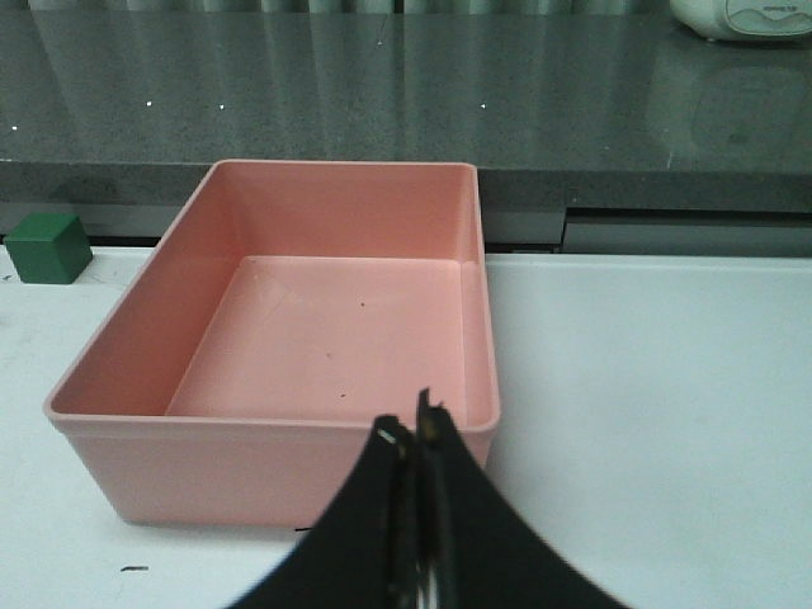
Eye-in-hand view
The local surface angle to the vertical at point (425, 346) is 89 deg.
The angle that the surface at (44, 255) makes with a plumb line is 0 deg.
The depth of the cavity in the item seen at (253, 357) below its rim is 3.9 in.
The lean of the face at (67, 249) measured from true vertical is 2 deg.
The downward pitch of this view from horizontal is 37 deg.
